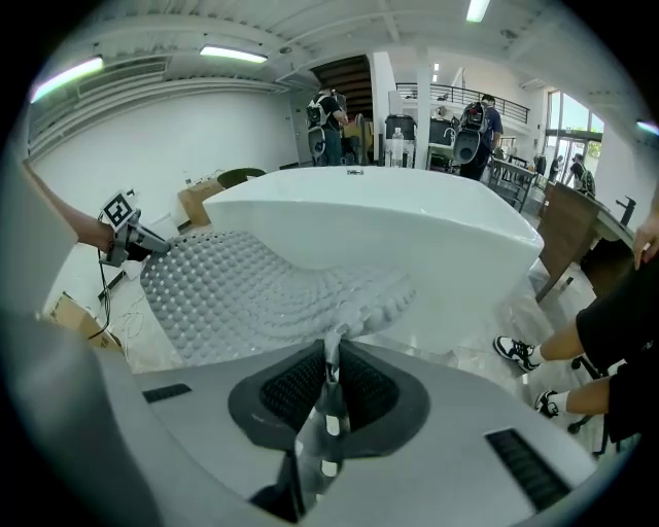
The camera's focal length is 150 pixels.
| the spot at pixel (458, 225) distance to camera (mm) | 232 |
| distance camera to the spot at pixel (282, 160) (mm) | 4013 |
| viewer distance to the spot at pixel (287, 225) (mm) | 450 |
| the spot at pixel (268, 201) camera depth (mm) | 423 |
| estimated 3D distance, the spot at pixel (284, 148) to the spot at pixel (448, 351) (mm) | 5389 |
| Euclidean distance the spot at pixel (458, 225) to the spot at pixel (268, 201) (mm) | 473 |
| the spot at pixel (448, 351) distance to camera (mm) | 459 |
